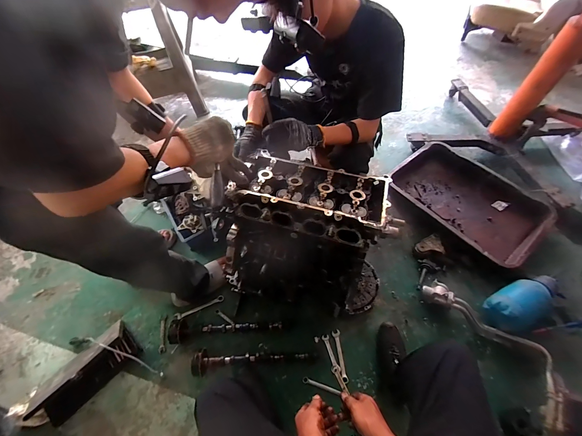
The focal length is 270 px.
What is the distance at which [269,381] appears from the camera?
3.070ft

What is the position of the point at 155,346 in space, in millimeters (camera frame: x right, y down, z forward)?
(-513, 491, 1030)

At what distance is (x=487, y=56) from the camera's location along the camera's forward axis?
2.049 m

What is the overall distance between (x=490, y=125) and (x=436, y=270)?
92.0 cm

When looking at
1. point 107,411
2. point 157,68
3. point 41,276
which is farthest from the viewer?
point 157,68

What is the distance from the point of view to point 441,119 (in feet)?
5.377

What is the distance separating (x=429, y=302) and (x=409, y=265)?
0.164 m

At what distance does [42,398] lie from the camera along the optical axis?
34.59 inches

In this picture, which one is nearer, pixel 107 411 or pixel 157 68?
pixel 107 411

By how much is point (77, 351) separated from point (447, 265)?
149.2 cm

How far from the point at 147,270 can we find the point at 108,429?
587mm

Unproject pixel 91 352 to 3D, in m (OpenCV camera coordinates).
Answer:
(-0.715, 0.482, 0.977)

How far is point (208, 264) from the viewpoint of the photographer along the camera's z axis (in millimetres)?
1112

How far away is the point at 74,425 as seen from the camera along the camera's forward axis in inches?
35.51

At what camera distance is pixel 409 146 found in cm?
150.0

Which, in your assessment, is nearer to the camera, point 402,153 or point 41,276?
point 41,276

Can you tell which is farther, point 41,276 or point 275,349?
point 41,276

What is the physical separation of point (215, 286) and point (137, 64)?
4.218ft

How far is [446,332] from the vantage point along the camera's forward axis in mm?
1009

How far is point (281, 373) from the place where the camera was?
3.101 ft

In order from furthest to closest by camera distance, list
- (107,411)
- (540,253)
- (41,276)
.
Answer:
(41,276) → (540,253) → (107,411)

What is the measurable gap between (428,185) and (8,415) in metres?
1.896

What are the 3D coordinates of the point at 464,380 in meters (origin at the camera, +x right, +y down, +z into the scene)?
(0.354, 0.331, 0.539)
